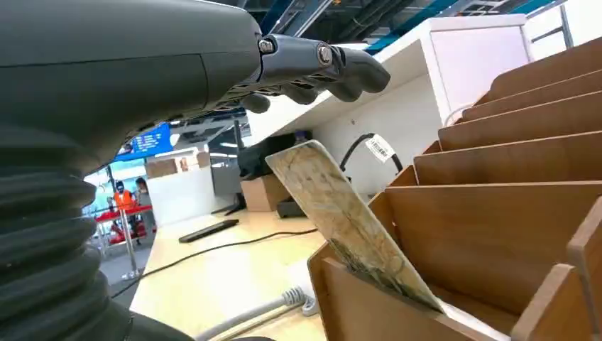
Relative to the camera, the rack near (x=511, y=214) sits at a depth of 108 mm.
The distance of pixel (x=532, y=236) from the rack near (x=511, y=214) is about 9 mm.
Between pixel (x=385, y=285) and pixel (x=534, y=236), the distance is 54 mm.
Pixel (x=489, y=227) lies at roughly 118 mm from the camera.
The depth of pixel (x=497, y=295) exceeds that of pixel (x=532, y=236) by 21 mm.
